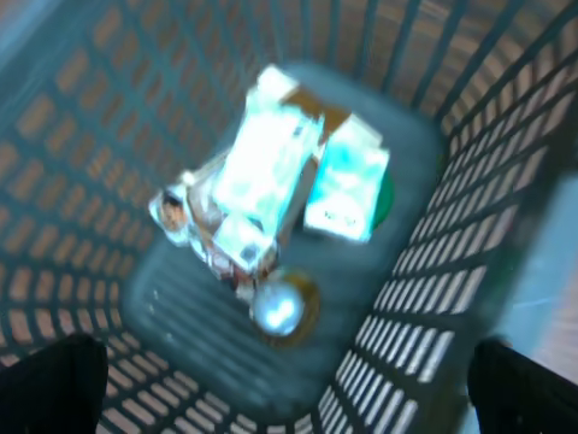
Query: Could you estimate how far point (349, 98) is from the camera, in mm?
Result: 450 mm.
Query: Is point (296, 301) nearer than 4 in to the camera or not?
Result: Nope.
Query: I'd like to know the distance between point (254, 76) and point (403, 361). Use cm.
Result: 33.8 cm.
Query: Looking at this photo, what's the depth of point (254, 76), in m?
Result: 0.438 m.
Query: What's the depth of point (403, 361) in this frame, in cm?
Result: 22.3 cm.
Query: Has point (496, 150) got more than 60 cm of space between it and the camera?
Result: Nope.
